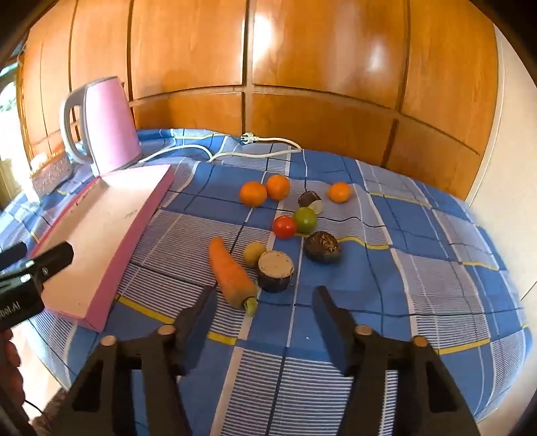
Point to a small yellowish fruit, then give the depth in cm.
[254, 253], 21.2 cm
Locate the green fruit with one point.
[304, 220]
